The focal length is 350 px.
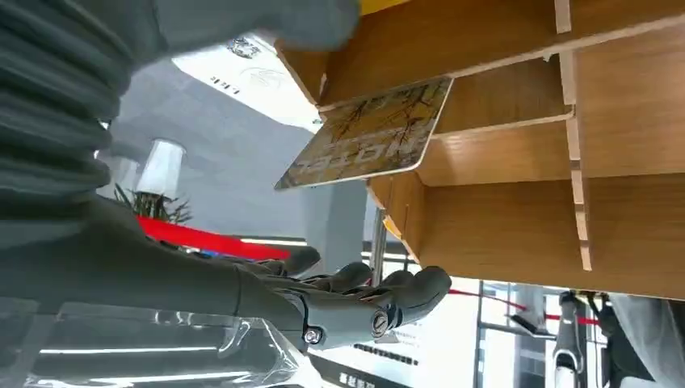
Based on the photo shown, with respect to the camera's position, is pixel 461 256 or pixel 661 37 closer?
pixel 661 37

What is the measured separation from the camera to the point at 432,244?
22.8 centimetres

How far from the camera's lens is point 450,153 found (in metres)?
0.211

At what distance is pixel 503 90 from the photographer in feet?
0.436

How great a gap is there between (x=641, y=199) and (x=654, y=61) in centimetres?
7.3

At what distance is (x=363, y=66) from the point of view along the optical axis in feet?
0.491

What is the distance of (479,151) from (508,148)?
0.016 meters

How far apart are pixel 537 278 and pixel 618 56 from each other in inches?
4.39

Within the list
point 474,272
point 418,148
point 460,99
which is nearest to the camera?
point 418,148

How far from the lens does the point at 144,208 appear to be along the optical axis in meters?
2.695

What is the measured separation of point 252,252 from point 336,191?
1.223 feet

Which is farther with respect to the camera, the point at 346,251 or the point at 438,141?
the point at 346,251

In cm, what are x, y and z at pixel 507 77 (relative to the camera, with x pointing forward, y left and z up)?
(13.4, -6.3, 4.6)

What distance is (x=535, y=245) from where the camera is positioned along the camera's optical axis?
0.193 m

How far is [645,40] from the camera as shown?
129 millimetres

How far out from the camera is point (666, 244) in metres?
0.162

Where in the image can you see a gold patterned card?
(363, 133)

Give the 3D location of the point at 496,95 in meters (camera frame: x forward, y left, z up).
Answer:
(0.134, -0.059, 0.039)
